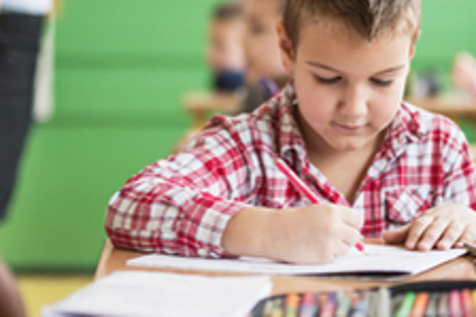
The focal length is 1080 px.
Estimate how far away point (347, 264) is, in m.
1.06
